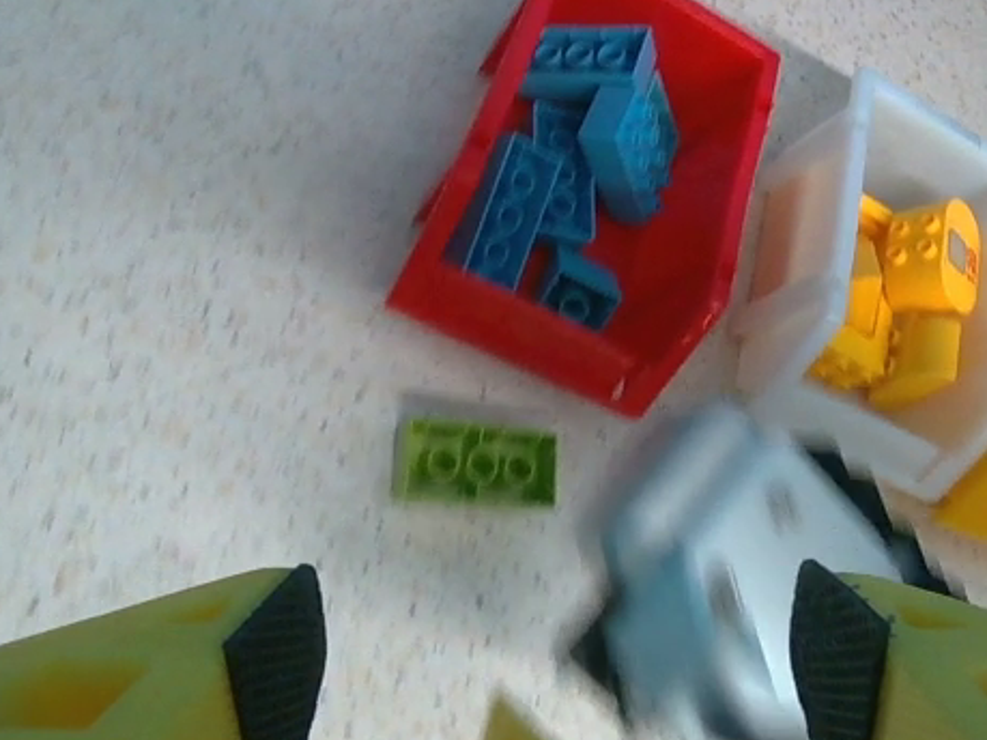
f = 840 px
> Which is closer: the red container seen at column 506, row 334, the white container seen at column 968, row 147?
red container
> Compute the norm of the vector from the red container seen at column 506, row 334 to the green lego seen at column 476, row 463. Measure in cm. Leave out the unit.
5.4
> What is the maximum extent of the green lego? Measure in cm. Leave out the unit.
6.7
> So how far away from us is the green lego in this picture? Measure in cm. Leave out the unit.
33.9
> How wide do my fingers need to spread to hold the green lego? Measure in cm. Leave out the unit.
3.1
